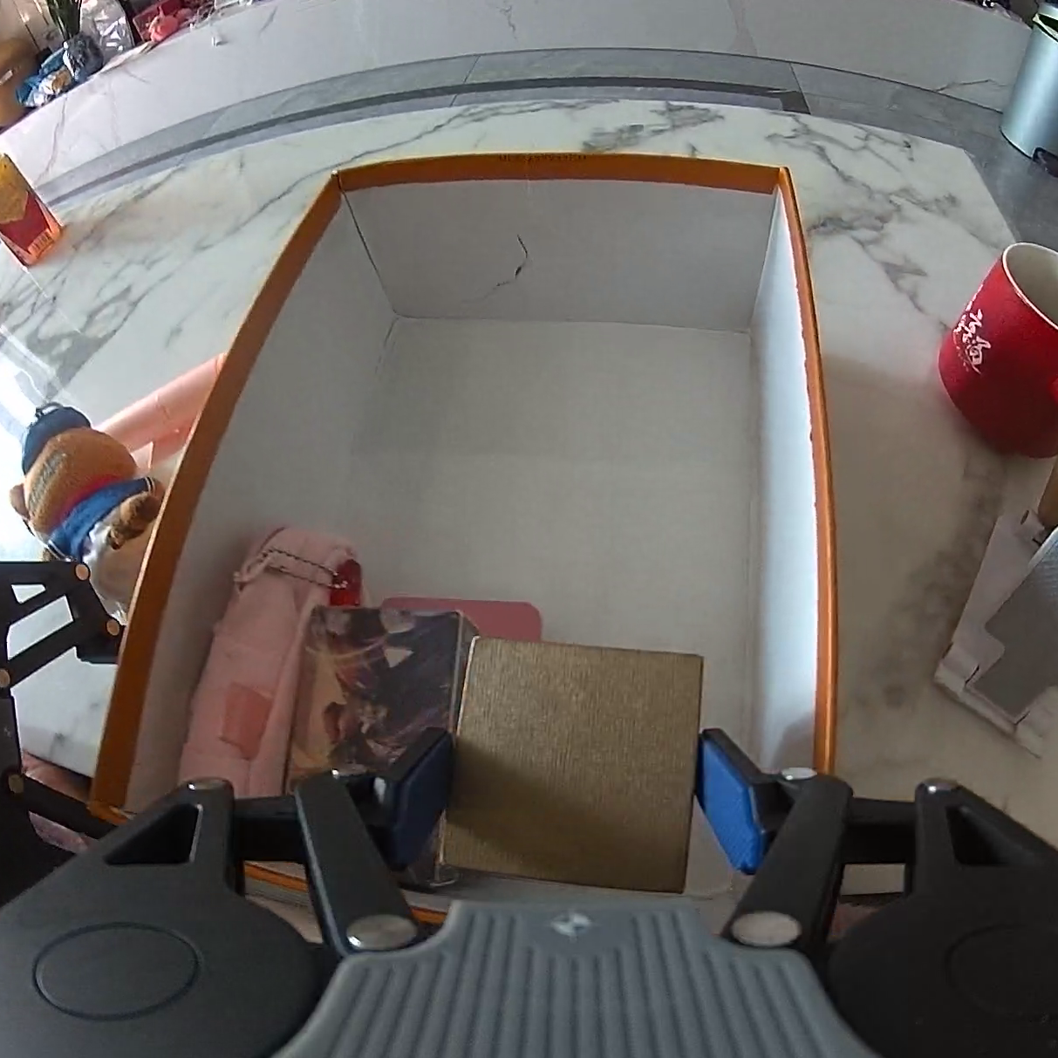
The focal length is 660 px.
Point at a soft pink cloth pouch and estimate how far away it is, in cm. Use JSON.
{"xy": [261, 655], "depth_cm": 20.7}
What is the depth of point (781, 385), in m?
0.25
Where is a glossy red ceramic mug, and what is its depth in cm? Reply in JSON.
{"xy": [1023, 367], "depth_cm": 25.4}
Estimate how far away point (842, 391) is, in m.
0.33
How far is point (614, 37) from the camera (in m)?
1.21
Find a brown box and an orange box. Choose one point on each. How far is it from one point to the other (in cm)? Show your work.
Brown box: pixel (575, 738), depth ≈ 12.7 cm
Orange box: pixel (815, 419), depth ≈ 19.4 cm
Difference in the image plane ≈ 11.3 cm
Depth difference = 19.4 − 12.7 = 6.7 cm
Straight-line distance = √(difference in the image plane² + depth difference²) = √(11.3² + 6.7²) = 13.1 cm
